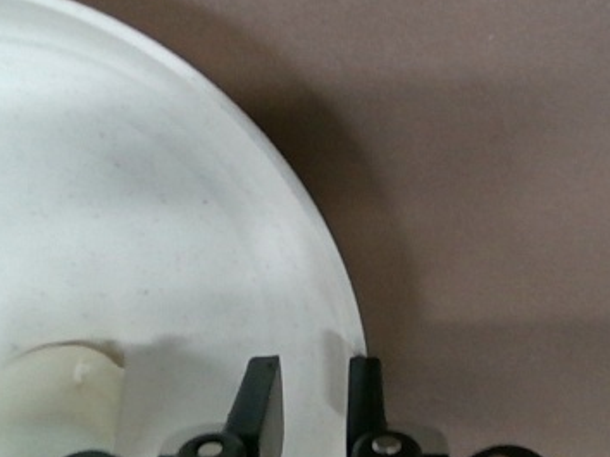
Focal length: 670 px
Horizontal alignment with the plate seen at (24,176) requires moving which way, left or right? left
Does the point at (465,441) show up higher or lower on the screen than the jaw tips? lower
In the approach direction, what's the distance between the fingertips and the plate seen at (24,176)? 16 mm
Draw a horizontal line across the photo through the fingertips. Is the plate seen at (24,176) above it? yes
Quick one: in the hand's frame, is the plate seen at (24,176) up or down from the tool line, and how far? 52 mm up
